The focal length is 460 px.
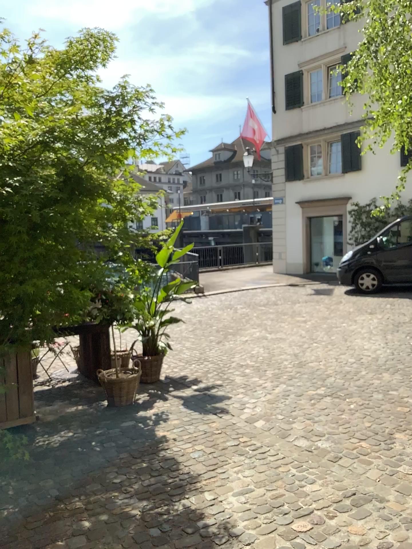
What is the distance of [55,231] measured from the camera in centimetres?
285

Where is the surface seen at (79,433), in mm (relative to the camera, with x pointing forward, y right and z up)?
(3812, -1053, -1325)

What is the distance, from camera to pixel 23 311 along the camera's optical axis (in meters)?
2.90

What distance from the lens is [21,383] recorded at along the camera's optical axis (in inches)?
154

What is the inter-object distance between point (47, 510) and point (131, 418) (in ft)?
4.92

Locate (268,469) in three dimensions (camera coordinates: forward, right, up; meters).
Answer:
(3.05, 0.41, -1.30)

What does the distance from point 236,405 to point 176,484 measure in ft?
4.88

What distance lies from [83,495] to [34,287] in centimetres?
130

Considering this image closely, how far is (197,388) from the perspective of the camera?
16.0ft

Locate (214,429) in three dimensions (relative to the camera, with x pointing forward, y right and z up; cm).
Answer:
(380, 6, -128)

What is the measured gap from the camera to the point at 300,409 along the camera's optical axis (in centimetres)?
410

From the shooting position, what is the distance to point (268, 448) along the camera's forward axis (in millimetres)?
3383

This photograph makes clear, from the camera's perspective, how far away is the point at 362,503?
2592mm

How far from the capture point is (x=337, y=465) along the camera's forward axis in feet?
10.0

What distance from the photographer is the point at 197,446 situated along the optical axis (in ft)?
11.4
